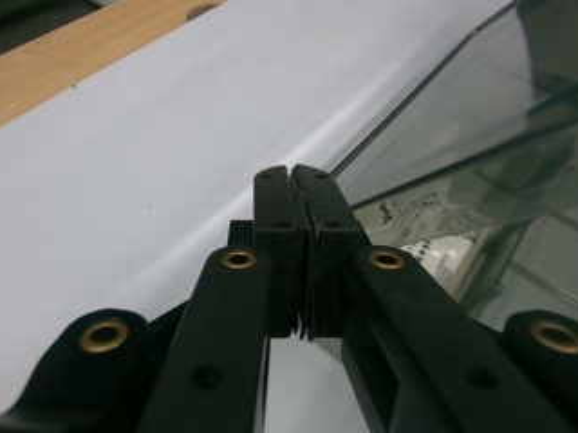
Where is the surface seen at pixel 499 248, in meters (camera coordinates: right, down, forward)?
(0.108, 0.016, 0.209)

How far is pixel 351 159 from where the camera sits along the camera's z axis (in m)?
0.236

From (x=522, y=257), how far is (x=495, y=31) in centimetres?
22.4

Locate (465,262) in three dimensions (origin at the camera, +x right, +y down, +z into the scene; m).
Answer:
(0.083, 0.022, 0.190)

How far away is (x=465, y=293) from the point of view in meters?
0.192

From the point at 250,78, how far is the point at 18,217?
0.550ft

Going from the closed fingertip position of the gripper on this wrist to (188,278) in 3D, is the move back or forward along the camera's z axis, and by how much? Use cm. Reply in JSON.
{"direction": "forward", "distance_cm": 7.1}

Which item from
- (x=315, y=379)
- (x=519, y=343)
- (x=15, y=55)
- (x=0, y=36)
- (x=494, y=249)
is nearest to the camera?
(x=519, y=343)

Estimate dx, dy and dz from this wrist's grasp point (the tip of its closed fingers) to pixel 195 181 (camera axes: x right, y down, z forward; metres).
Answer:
(-0.055, -0.022, 0.103)

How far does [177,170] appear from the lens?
0.717 feet

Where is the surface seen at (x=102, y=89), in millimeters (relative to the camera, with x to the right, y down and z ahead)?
(-124, -84, 250)

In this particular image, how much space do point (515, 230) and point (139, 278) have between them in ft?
0.641

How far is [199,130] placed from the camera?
0.238 m

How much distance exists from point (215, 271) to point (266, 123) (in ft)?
0.618

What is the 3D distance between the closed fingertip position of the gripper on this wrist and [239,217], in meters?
0.098

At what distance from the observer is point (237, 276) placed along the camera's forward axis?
71mm

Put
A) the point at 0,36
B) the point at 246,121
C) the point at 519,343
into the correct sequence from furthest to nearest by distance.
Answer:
the point at 0,36 > the point at 246,121 > the point at 519,343

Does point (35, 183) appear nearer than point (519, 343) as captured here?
No

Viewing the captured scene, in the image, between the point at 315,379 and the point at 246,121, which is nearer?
the point at 315,379

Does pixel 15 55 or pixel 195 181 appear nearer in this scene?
pixel 195 181

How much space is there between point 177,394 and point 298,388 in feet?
0.405

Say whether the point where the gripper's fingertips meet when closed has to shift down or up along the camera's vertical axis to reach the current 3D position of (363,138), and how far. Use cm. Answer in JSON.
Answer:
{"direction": "up", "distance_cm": 5.1}

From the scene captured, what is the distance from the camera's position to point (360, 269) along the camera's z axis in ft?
0.248

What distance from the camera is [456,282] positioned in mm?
187

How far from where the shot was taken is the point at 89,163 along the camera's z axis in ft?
0.706

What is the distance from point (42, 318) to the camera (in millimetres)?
164

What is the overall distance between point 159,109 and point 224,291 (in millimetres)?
209
